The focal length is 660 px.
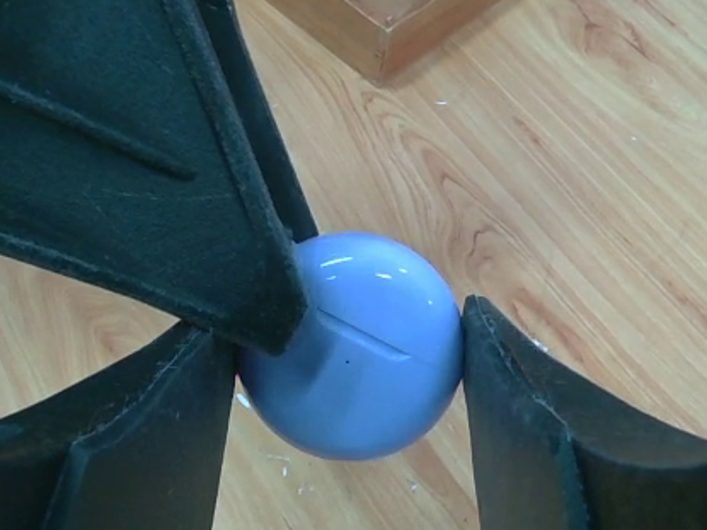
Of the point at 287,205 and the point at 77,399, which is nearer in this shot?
the point at 77,399

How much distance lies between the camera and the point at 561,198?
1.270 feet

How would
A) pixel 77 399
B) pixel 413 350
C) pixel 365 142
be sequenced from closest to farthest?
pixel 77 399 → pixel 413 350 → pixel 365 142

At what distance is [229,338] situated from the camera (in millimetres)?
122

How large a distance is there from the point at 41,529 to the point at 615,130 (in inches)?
16.48

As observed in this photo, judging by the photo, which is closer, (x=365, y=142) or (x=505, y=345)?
(x=505, y=345)

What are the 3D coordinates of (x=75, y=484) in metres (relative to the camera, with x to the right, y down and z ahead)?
(-0.029, 0.023, 0.071)

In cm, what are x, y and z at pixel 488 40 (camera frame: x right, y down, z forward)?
(9.2, -15.4, 44.3)

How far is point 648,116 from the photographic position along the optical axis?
0.423 meters

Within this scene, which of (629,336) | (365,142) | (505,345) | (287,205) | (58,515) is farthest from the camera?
(365,142)

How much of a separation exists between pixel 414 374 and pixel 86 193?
7.0cm

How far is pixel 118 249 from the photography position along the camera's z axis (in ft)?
0.377

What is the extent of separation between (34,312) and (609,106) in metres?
0.361

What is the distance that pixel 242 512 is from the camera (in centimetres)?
29.7

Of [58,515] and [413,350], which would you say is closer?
[58,515]

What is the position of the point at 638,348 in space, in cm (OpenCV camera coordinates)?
(15.1, 4.4, 34.6)

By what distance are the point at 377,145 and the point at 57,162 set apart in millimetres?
296

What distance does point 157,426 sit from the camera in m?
0.095

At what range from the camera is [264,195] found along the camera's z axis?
117 millimetres

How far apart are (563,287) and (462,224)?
0.214 ft

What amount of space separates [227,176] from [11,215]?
3.6cm

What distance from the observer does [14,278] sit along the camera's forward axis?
0.338 meters

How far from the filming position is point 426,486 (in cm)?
30.8
